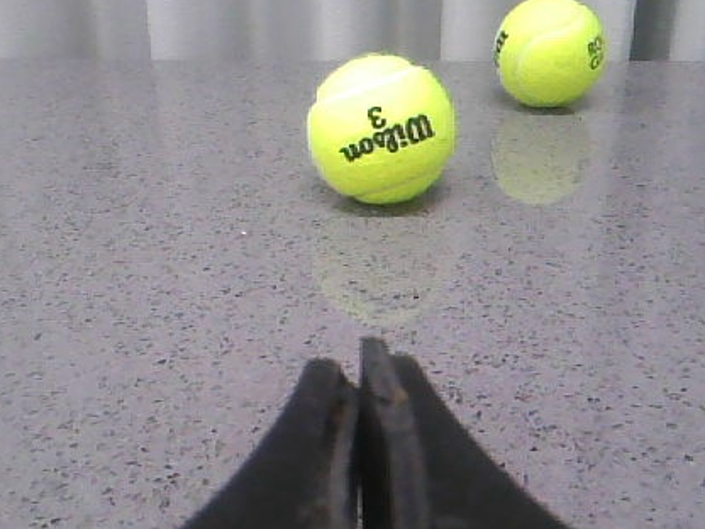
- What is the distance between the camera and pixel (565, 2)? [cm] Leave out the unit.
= 48.8
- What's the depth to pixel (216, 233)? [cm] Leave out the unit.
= 36.5
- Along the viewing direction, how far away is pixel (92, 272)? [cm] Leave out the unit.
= 33.5
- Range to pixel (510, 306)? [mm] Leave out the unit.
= 305
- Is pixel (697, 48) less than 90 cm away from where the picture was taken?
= Yes
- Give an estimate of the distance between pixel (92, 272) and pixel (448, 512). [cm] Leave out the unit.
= 28.3
